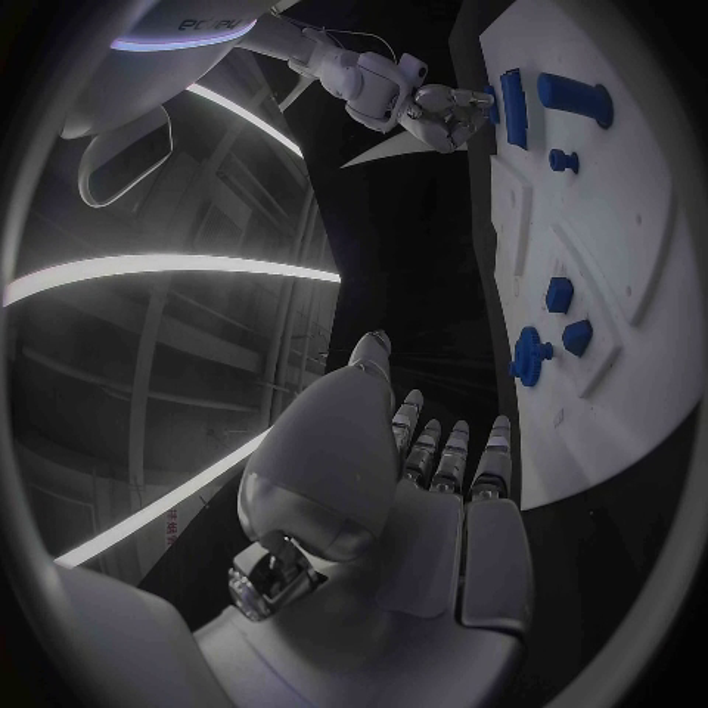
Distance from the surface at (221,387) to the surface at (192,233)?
Roughly 5.1ft in a straight line.
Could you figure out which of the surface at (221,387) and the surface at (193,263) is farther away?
the surface at (221,387)
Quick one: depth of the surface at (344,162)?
Looks like 3.7ft.
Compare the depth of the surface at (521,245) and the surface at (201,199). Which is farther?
The surface at (201,199), by depth.
